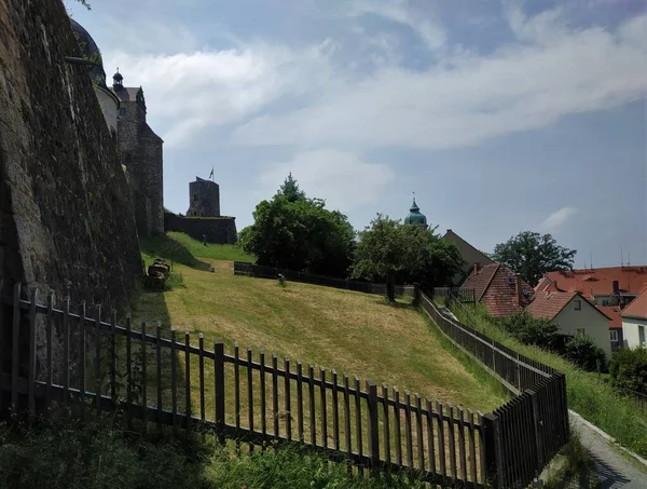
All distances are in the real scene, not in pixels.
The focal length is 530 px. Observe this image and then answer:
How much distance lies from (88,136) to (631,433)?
41.8 feet

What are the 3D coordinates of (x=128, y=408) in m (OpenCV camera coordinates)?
(-1.86, 1.57, 5.11)

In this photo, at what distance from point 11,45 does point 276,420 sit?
5593 mm

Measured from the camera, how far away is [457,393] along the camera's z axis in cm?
1183

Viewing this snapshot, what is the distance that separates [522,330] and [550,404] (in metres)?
23.0

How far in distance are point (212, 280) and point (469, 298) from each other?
1506 centimetres

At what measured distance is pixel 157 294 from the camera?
53.3ft

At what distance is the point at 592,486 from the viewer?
741cm

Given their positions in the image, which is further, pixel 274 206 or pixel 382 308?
pixel 274 206

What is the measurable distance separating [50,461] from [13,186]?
292 cm

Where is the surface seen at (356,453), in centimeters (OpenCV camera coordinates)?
(36, 230, 586)

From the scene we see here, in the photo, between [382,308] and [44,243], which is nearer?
[44,243]

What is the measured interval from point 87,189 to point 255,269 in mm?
25507

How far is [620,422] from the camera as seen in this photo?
11469mm

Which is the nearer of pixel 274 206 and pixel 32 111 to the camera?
pixel 32 111

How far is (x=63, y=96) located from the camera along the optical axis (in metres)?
9.08

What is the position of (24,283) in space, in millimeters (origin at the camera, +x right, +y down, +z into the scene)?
(-2940, 381, 5246)

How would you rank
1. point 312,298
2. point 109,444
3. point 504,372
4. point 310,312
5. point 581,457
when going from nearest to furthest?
point 109,444 < point 581,457 < point 504,372 < point 310,312 < point 312,298

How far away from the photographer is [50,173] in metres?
7.23

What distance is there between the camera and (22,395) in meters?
4.82

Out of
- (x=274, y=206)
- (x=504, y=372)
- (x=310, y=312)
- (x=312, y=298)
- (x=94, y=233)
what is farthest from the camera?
(x=274, y=206)

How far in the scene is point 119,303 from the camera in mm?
11688

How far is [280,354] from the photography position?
12320 millimetres
